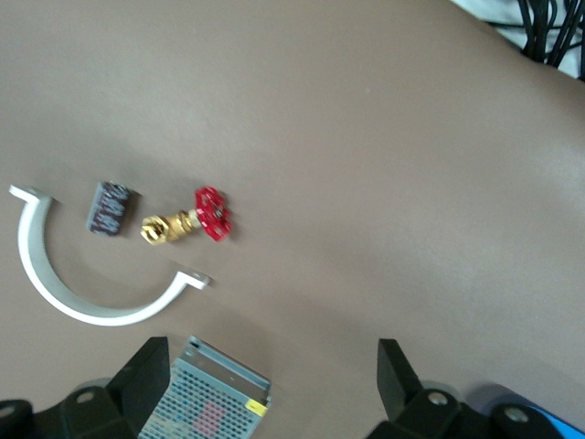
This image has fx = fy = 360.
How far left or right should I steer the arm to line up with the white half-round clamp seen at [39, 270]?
239 millimetres left.
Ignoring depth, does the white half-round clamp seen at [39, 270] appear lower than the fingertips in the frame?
No.
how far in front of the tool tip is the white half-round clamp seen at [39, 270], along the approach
About 179 millimetres.
